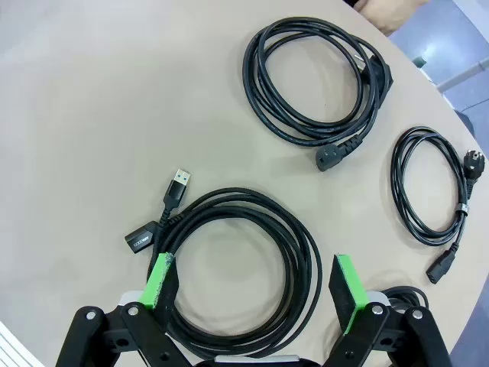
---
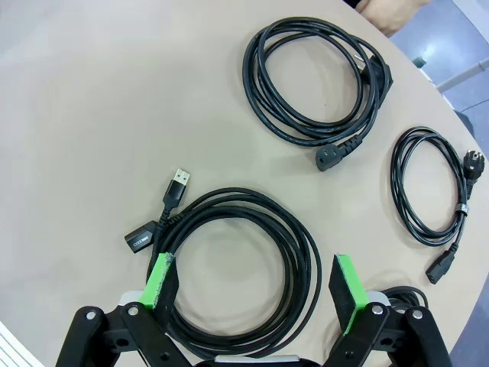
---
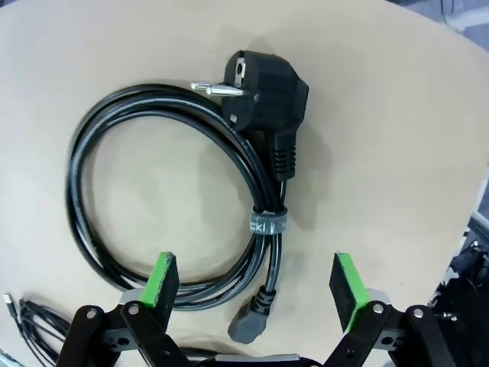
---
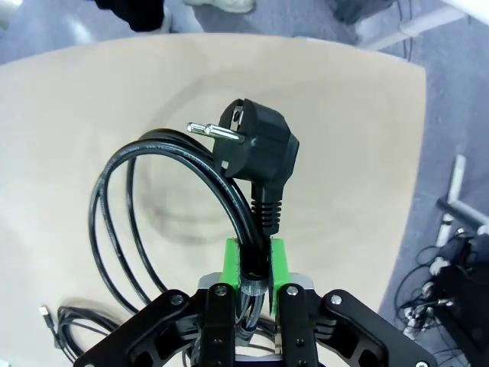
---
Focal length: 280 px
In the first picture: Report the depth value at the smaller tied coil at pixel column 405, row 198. Close to 10.8 inches.
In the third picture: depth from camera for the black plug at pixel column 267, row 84 It's 4.3 inches away.
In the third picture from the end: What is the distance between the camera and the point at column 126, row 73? Maybe 9.8 inches.
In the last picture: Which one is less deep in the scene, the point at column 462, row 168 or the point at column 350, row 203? The point at column 350, row 203.
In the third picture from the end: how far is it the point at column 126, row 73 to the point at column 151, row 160 That's roughly 3.9 inches.
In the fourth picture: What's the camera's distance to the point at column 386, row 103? The depth is 8.9 inches.
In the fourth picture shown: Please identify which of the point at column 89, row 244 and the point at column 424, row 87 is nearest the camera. The point at column 424, row 87 is closer to the camera.
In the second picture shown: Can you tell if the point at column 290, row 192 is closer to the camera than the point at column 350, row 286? no
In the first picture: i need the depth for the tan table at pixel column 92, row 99 The tan table at pixel column 92, row 99 sits about 9.4 inches away.
